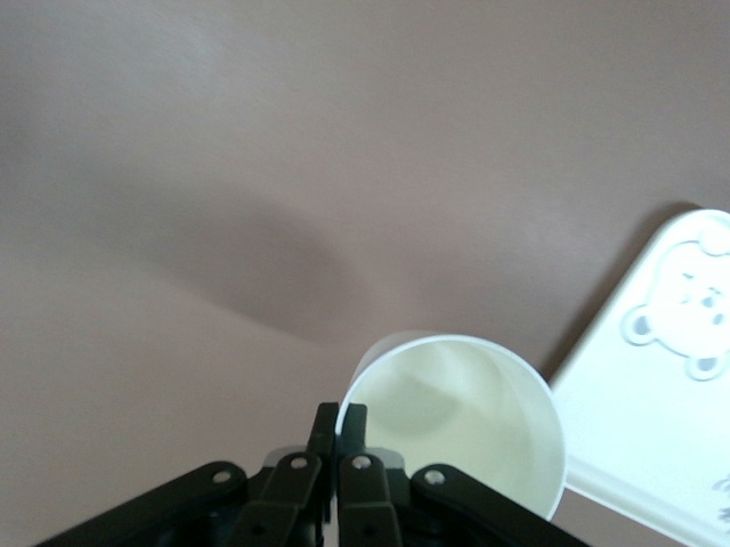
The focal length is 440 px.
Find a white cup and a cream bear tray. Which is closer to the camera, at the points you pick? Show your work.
White cup: pixel (452, 399), depth: about 21.0 cm
Cream bear tray: pixel (642, 388), depth: about 32.2 cm
Depths: 21.0 < 32.2
Answer: white cup
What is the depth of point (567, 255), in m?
0.298
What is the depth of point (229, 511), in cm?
10.8
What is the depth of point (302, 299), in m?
0.297
